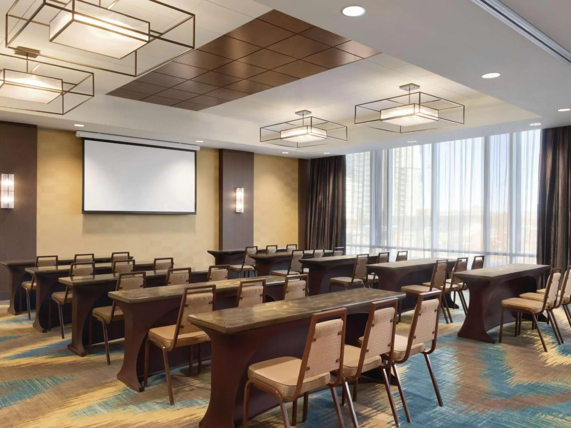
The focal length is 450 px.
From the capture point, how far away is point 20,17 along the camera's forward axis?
3530 millimetres

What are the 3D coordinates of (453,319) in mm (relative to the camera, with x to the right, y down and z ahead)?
(2382, 1491, 6335)

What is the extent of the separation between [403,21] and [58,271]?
478 centimetres

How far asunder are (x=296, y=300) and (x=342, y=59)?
3.61 metres

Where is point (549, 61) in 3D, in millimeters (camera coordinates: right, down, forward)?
(2642, -1527, 4454)

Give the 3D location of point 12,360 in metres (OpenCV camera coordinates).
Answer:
(-2.70, 1.45, 4.52)

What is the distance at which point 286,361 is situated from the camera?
290cm

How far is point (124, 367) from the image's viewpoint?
387cm

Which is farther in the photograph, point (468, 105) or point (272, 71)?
point (468, 105)

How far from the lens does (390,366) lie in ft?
10.6

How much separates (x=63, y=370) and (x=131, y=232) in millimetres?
5606

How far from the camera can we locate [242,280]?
4212 mm

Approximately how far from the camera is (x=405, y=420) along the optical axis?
3122 mm

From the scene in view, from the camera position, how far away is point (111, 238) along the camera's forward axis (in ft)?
30.6

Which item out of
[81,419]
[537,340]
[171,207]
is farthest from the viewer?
[171,207]

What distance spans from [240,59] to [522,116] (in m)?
4.57

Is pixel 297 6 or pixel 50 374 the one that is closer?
pixel 297 6

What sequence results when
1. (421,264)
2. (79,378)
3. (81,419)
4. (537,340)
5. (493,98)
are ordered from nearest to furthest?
1. (81,419)
2. (79,378)
3. (537,340)
4. (421,264)
5. (493,98)

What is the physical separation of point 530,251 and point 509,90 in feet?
13.0

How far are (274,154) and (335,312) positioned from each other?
928 centimetres

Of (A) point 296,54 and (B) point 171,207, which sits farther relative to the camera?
(B) point 171,207

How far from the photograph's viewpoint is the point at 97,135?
8.76m

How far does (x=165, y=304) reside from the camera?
3.80 m
